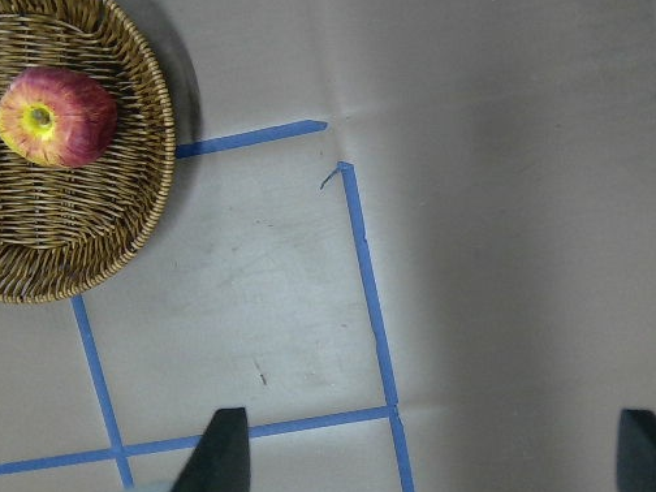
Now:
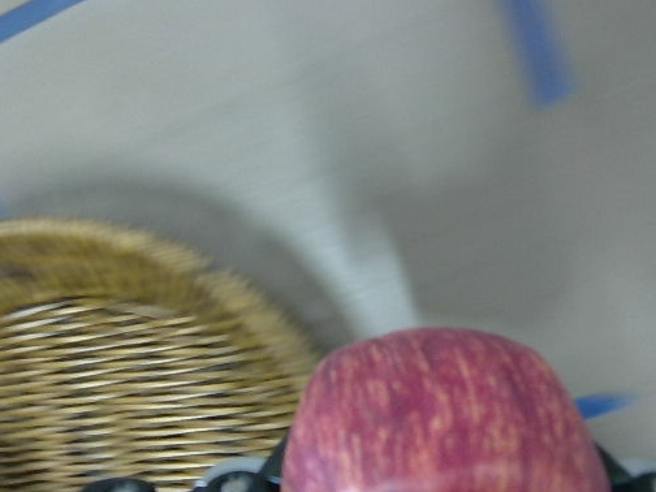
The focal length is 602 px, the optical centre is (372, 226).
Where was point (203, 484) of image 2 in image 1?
on the gripper
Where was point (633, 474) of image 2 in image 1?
on the gripper
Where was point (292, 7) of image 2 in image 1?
out of view
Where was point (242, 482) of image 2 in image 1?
on the gripper
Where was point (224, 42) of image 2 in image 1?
out of view
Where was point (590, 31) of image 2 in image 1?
out of view
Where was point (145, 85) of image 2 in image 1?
out of view
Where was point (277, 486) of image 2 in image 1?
on the gripper
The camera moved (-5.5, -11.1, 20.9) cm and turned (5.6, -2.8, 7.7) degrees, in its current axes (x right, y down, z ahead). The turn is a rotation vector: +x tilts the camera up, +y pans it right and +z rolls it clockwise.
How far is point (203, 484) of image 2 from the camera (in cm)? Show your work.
Match in image 1: it moves with the camera, so can't triangulate
Depth by eye ~ 11.1 cm
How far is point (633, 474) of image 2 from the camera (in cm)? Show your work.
Match in image 1: it moves with the camera, so can't triangulate
Depth by eye ~ 11.2 cm
